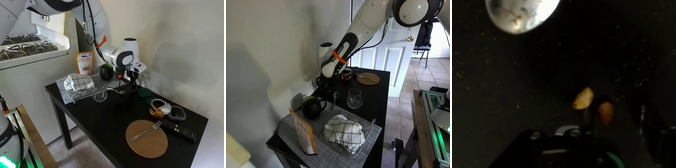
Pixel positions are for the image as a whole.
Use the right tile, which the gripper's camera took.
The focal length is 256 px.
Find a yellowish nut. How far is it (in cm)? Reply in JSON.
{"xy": [583, 98], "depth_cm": 15.4}
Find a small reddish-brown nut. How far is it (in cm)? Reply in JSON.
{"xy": [605, 113], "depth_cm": 16.3}
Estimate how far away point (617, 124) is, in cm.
17.2
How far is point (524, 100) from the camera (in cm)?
15.6
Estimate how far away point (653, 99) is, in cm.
16.3
